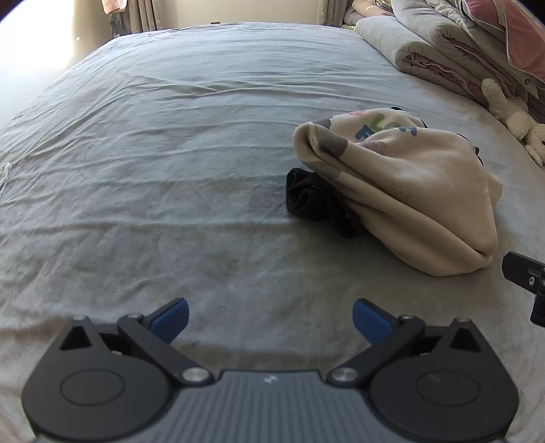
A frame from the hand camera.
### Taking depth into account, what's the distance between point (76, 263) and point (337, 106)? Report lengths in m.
Roughly 0.433m.

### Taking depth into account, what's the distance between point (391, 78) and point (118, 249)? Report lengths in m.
Roughly 0.693m.

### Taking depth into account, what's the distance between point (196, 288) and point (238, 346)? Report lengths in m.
Roughly 0.057m.

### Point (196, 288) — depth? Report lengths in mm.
Roughly 192mm from the viewpoint.

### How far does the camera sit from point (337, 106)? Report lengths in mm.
It's about 377mm away.

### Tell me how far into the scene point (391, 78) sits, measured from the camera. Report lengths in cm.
Its depth is about 50.7cm.

